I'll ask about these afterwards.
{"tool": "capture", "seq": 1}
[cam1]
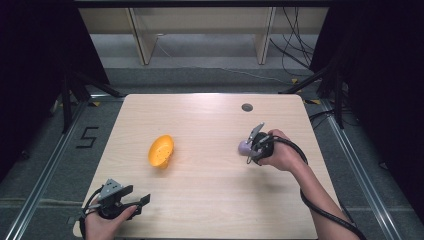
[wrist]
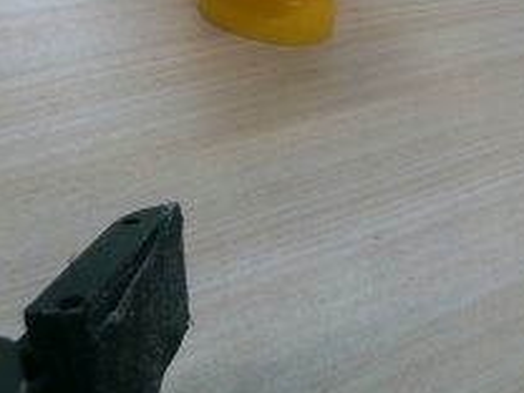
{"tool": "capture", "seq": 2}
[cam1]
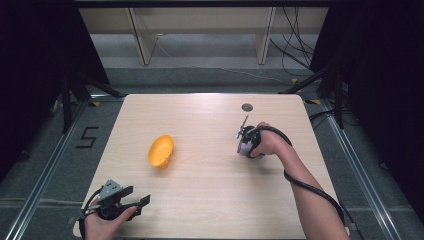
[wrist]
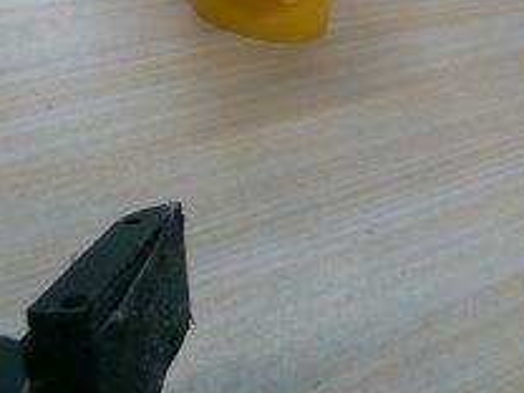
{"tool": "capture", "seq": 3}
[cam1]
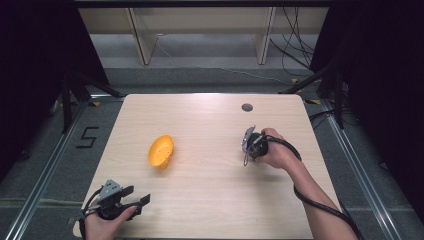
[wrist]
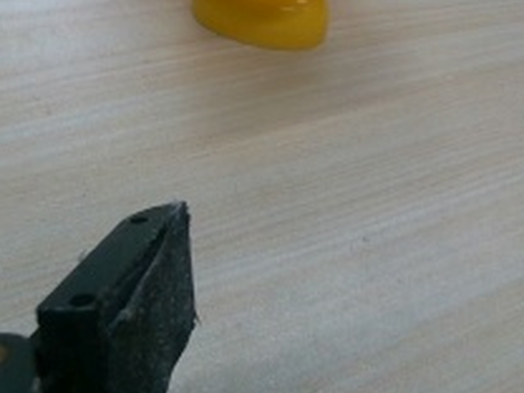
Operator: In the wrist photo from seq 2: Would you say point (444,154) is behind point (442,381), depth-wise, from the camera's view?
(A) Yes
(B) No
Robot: (A) Yes
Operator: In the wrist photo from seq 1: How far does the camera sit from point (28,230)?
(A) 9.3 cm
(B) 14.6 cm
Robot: (B) 14.6 cm
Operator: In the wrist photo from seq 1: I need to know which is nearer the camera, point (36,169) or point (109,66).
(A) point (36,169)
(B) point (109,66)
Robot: (A) point (36,169)
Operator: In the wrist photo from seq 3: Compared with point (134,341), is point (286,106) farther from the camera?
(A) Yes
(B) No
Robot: (A) Yes
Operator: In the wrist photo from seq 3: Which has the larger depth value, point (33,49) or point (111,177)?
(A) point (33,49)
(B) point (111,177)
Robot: (A) point (33,49)
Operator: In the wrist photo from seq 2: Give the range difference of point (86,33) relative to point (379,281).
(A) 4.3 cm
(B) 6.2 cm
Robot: (A) 4.3 cm
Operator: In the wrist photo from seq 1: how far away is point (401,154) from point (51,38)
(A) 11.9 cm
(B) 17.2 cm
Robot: (A) 11.9 cm
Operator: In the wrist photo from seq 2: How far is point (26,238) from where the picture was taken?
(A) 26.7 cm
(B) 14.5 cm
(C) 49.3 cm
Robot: (B) 14.5 cm
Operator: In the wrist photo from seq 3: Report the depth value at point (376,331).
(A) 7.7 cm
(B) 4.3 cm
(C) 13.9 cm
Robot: (C) 13.9 cm
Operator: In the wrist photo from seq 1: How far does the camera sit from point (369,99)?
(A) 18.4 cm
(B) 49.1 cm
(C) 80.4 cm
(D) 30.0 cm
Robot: (A) 18.4 cm
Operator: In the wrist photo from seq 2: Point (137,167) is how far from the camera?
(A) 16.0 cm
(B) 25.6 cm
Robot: (A) 16.0 cm
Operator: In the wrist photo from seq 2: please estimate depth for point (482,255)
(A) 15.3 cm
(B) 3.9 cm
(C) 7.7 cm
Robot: (A) 15.3 cm
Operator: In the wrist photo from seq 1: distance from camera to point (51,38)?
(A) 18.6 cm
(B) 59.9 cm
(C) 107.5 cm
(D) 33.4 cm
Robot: (A) 18.6 cm
